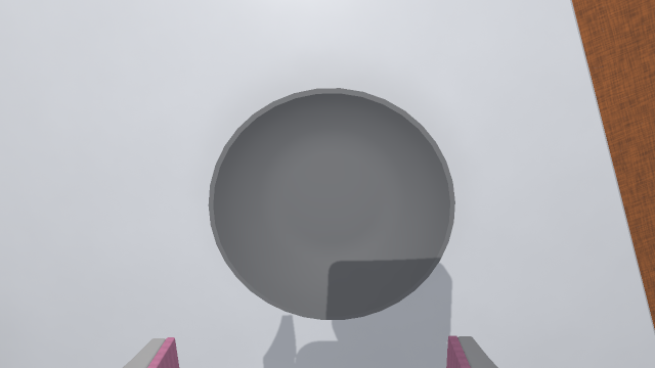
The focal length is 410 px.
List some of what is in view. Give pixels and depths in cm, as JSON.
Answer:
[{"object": "bowl", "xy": [332, 203], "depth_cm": 28.5}]

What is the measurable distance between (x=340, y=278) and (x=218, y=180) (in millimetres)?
110

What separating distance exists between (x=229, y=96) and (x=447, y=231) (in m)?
0.166

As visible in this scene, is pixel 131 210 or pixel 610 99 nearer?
pixel 131 210

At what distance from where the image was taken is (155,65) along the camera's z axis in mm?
265

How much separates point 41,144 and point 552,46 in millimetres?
345

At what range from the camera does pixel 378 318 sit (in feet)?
1.031

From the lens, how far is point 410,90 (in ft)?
0.873

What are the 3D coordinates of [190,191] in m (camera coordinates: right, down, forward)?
(-0.097, 0.005, 0.289)

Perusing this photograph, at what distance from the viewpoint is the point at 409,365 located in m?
0.326

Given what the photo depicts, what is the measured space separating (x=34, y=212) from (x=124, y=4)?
0.535 feet

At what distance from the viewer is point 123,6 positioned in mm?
256

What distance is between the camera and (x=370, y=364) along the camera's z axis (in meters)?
0.326

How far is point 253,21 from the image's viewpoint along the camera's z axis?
257mm

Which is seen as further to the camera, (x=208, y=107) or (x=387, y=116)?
(x=208, y=107)

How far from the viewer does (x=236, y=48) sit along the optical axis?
0.857ft

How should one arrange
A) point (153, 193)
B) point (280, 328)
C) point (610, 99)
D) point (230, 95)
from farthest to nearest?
point (610, 99) > point (280, 328) > point (153, 193) > point (230, 95)

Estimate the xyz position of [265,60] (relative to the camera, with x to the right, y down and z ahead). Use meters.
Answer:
(-0.040, -0.079, 0.263)
